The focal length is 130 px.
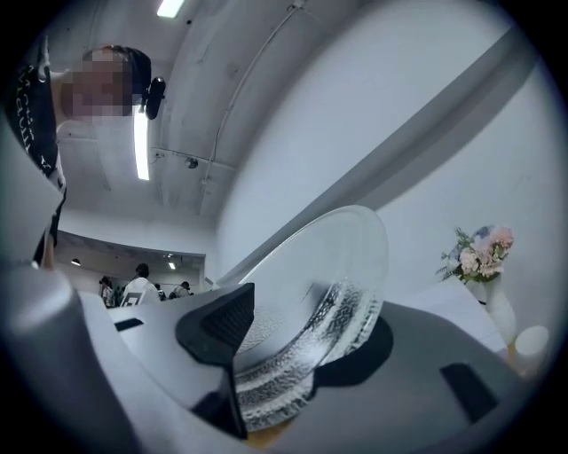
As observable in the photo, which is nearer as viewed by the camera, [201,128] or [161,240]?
[201,128]

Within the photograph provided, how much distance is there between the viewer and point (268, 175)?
1122 mm

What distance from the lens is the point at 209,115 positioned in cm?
141.3

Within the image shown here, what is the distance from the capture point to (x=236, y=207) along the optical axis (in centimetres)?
176.6

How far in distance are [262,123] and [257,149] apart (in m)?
0.44

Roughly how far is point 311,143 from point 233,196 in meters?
1.54

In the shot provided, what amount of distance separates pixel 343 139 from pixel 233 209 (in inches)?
65.39

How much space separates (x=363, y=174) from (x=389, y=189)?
5.31 inches

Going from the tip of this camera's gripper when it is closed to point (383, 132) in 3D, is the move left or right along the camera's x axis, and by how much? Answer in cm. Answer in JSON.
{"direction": "right", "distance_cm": 39.7}

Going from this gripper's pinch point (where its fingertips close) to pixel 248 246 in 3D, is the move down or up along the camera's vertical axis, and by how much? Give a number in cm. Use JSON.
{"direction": "down", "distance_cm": 17.9}

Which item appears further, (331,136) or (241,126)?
(241,126)

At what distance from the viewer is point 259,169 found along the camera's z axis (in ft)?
4.27

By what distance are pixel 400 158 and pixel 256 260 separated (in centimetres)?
138.6

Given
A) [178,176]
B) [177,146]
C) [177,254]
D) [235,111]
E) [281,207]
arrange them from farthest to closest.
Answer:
[177,254] → [178,176] → [177,146] → [235,111] → [281,207]

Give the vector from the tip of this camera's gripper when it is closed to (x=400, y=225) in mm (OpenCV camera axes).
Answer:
(490, -37, 336)

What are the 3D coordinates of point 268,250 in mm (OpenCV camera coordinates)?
(-124, 255, 1170)

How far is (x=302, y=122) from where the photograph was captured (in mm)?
829

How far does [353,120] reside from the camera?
49.9 centimetres

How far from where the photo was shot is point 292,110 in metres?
0.97

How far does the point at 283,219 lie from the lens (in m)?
0.85

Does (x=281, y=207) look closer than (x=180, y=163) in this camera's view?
Yes

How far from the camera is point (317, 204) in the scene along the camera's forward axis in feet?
2.24

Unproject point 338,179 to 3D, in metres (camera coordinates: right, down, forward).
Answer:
(0.246, -0.186, 0.548)

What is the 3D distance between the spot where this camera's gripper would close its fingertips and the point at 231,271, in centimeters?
182.1

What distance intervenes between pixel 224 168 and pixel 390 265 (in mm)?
2422

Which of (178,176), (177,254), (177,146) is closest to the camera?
(177,146)

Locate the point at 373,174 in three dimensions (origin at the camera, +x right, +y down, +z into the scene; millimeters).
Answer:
(427, -224, 541)
